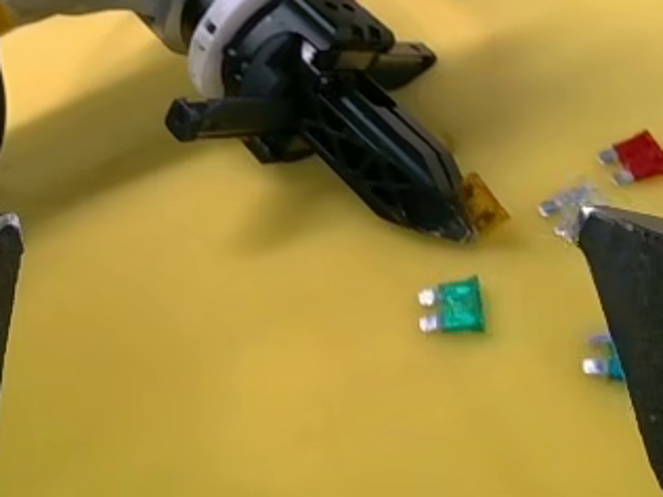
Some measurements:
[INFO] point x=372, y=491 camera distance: 0.235 m.
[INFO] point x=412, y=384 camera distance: 0.256 m.
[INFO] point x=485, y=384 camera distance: 0.253 m.
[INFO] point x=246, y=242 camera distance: 0.304 m.
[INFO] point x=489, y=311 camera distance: 0.269 m.
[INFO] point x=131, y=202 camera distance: 0.324 m.
